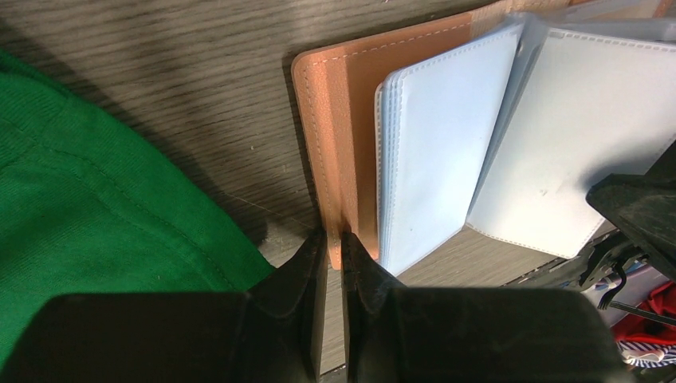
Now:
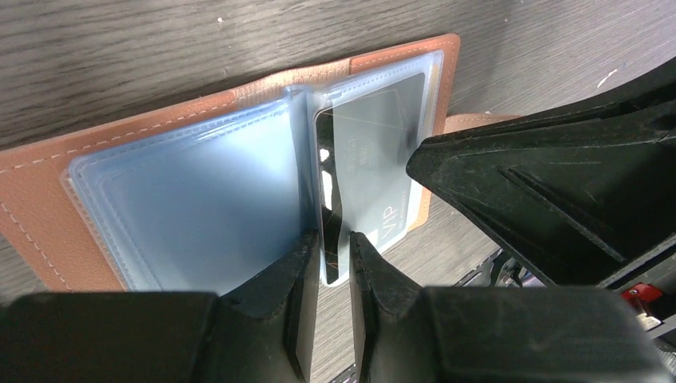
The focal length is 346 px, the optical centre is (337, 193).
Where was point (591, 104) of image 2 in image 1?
out of view
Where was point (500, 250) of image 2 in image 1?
[606, 234]
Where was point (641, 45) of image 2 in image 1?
out of view
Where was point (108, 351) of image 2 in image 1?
on the gripper
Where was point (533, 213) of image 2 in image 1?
out of view
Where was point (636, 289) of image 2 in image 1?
out of view
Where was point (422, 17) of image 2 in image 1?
out of view
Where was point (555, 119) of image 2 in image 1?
out of view
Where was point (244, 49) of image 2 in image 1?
out of view
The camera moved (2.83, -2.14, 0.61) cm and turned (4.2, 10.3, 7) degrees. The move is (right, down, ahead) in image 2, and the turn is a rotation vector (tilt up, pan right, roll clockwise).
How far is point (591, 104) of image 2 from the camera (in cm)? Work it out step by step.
Match in image 1: out of view, so can't triangulate
Depth by eye ≈ 12.3 cm
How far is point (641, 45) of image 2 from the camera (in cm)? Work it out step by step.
Match in image 1: out of view, so can't triangulate
Depth by eye ≈ 29.2 cm
